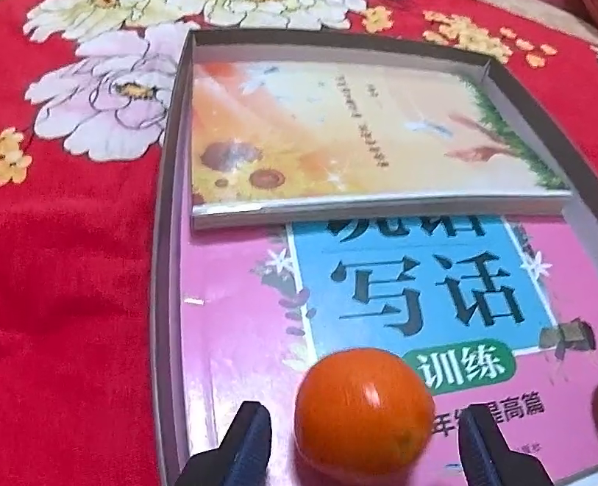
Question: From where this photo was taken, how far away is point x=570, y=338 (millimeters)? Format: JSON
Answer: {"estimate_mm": 175}

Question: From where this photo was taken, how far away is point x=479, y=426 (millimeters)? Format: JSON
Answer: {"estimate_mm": 96}

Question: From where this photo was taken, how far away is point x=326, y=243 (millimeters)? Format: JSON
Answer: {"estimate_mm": 196}

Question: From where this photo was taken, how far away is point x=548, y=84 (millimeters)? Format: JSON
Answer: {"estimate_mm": 329}

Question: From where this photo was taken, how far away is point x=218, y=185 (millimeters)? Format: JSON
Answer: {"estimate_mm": 198}

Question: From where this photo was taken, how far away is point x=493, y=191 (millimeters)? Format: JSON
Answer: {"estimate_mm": 216}

